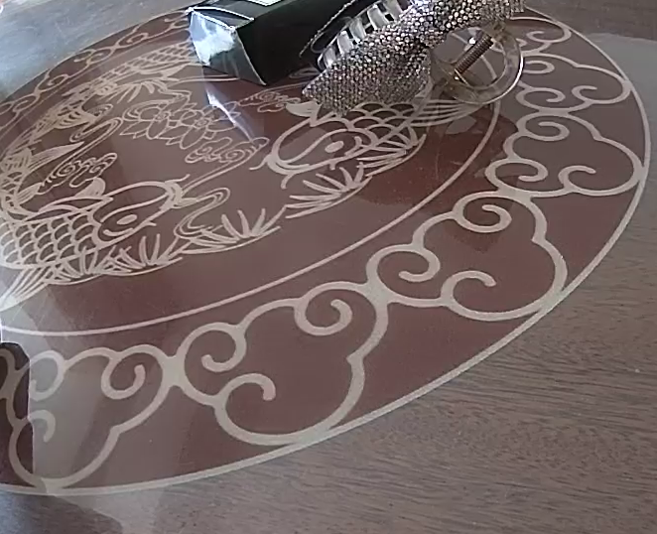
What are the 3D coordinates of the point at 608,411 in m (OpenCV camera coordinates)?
(0.061, 0.031, 0.121)

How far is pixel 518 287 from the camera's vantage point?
0.152 m

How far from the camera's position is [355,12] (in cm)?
23.8

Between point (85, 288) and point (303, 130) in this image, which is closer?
point (85, 288)

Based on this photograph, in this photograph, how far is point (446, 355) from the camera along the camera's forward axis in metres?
0.141

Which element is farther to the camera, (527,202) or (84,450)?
(527,202)

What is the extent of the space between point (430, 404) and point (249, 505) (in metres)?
0.046

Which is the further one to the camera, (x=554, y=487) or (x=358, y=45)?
(x=358, y=45)

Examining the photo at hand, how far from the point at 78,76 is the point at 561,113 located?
0.896 ft

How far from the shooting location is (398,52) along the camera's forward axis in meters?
0.200

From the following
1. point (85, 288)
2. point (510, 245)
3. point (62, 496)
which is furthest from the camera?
point (85, 288)

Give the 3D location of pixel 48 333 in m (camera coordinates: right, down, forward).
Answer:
(-0.089, 0.017, 0.178)

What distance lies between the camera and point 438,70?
20.9 cm

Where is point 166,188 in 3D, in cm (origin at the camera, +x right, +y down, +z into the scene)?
(-6.0, -3.0, 21.8)

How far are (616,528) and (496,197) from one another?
10.7 cm

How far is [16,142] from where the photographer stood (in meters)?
0.291

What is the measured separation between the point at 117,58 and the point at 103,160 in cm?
12.5

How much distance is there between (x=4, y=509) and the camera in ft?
0.447

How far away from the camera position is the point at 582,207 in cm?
17.0

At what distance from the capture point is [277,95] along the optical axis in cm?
25.3

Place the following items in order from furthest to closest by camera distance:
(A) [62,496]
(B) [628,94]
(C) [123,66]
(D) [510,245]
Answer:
(C) [123,66], (B) [628,94], (D) [510,245], (A) [62,496]

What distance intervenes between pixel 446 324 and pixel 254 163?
103 mm

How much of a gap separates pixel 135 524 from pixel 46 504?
2.9 centimetres
